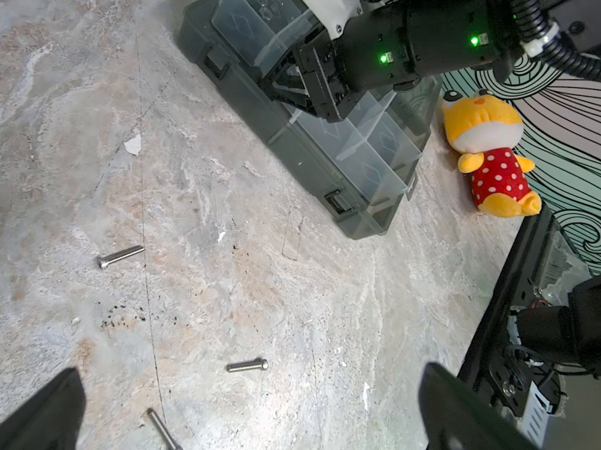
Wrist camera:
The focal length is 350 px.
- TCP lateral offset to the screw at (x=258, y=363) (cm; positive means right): +0.4
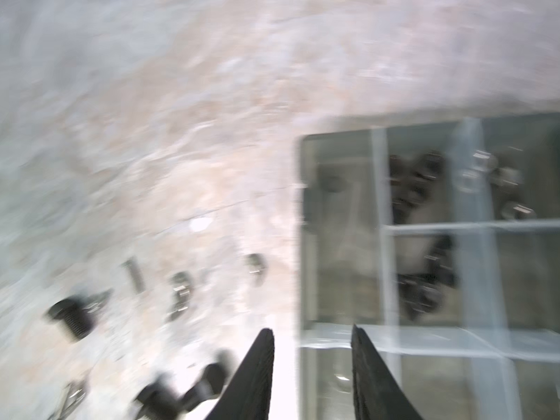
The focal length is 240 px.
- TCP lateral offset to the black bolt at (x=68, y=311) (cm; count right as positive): -24.4
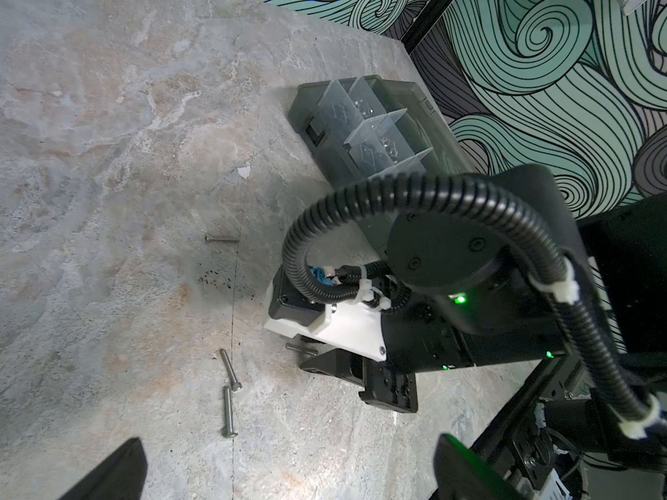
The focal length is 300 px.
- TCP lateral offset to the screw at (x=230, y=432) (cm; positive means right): -5.1
